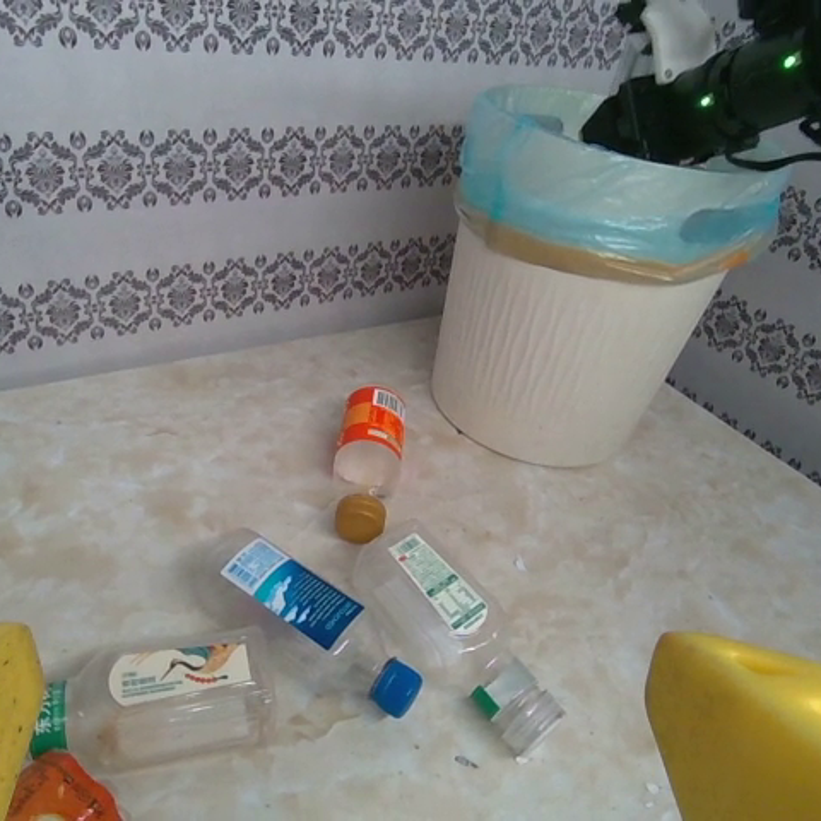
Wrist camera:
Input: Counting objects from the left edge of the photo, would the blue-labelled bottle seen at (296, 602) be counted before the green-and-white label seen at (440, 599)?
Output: Yes.
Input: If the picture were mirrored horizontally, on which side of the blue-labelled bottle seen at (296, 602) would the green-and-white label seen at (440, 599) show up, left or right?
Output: Left.
